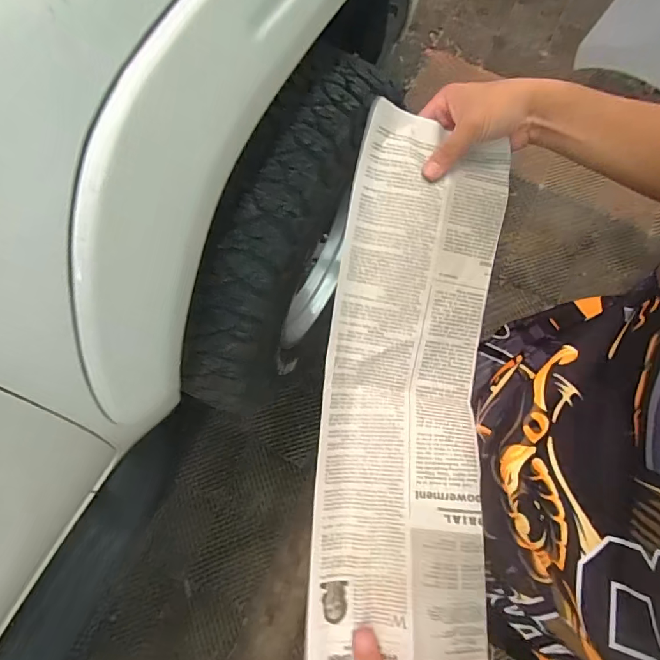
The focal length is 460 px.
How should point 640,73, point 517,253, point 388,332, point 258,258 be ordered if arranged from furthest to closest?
point 517,253
point 640,73
point 258,258
point 388,332

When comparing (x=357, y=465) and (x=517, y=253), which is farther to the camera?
(x=517, y=253)

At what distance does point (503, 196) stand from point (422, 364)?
0.18 meters

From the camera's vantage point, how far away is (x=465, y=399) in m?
0.46

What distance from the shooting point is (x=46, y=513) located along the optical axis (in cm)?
121.4

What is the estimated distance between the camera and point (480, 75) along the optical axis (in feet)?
5.57

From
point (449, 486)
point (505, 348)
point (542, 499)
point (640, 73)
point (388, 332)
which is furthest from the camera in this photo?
point (640, 73)

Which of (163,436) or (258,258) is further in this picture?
(163,436)

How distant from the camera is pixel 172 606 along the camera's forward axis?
121.4 cm

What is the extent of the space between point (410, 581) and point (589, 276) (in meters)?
1.32

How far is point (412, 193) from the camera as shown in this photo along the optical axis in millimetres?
431

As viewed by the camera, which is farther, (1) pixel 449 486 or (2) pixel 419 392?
(2) pixel 419 392

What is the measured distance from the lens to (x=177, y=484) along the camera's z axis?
1278 millimetres

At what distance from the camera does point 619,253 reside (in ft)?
4.72

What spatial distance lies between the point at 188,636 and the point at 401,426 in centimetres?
111.0

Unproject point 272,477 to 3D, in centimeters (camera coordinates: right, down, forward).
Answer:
(-15.8, 41.1, 130.5)

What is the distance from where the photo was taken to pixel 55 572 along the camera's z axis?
3.847ft

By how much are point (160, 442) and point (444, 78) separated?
156.0cm

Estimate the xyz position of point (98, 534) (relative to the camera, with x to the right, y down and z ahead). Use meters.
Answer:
(-0.582, 0.515, 1.203)

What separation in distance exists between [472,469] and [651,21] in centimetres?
126.9

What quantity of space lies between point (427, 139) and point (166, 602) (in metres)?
1.28

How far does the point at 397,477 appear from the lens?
0.42 metres

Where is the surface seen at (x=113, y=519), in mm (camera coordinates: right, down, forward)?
(-552, 484, 1217)
